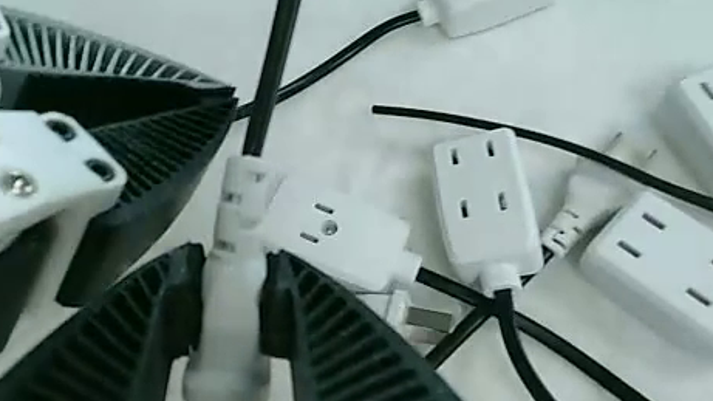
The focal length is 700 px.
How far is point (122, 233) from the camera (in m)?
0.122
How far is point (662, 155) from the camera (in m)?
0.251
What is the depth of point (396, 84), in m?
0.293
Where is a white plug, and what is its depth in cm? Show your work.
Position in the image: (655, 260)
Opposite edges: (649, 324), (711, 231)
Size in the image = sqrt((711 - 649)^2 + (324 - 231)^2) = 112 px
Physical size: about 3.5 cm
Depth = focal length * physical size / size in the image = 700 * 3.5 / 112 = 21.9 cm
